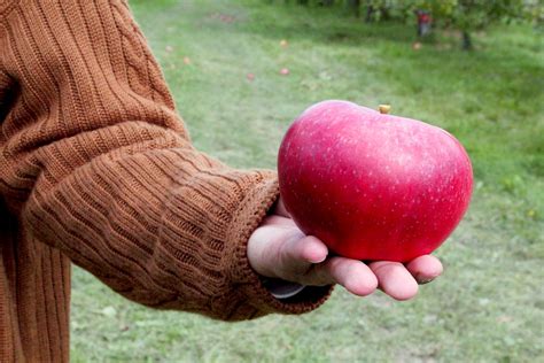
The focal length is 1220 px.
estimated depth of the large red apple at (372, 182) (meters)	0.719
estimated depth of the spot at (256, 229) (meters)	0.762
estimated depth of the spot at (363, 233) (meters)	0.723
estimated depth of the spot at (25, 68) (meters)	0.867
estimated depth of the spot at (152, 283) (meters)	0.833
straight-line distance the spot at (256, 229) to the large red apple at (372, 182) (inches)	3.4
